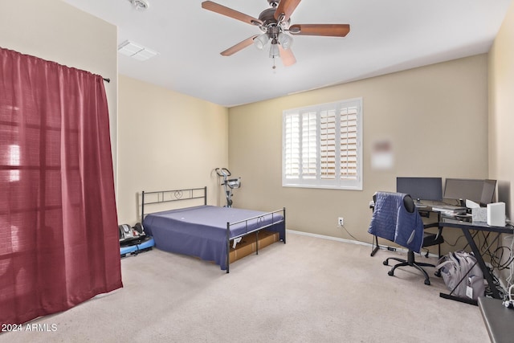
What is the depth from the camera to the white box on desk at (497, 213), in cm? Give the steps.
Opposite edges: (496, 202), (496, 226)
Actual size parallel to the image plane ≈ 22.1 cm
Apparent size = 226 − 202 = 24 px
Focal length ≈ 240 px
Distance from the camera = focal length × actual size ÷ apparent size = 240 × 22.1 ÷ 24 = 221.0 cm
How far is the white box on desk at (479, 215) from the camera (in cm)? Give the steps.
Opposite edges: (471, 215), (487, 215)
Actual size parallel to the image plane ≈ 15.3 cm
Apparent size = 487 − 471 = 16 px
Distance from the camera = focal length × actual size ÷ apparent size = 240 × 15.3 ÷ 16 = 229.5 cm
